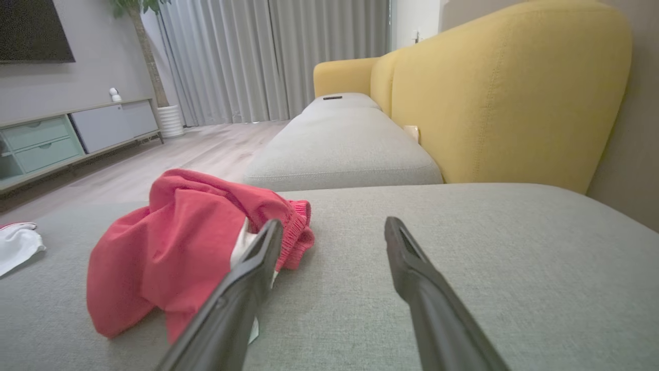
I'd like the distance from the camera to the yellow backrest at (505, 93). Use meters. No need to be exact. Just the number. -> 0.5
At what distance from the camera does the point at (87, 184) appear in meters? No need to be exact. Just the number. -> 1.8
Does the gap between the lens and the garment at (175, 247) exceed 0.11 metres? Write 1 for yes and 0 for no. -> 1
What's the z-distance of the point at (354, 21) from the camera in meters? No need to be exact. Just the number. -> 3.2
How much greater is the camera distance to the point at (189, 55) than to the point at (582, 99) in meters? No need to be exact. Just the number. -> 2.9
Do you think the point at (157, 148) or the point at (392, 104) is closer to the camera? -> point at (392, 104)
